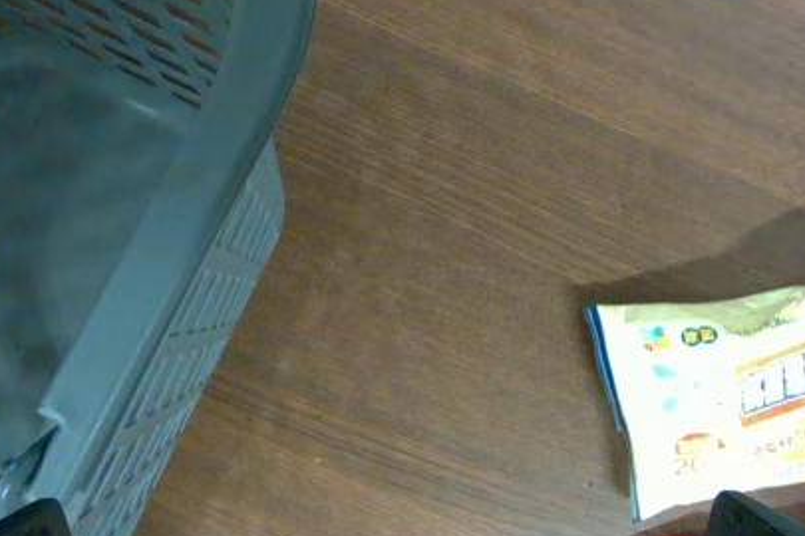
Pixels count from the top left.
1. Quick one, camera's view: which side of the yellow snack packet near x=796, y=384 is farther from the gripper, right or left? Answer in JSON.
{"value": "right"}
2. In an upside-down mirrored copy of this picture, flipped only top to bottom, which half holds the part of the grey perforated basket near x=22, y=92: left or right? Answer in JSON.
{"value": "left"}
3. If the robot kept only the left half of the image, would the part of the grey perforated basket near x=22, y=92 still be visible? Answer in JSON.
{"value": "yes"}
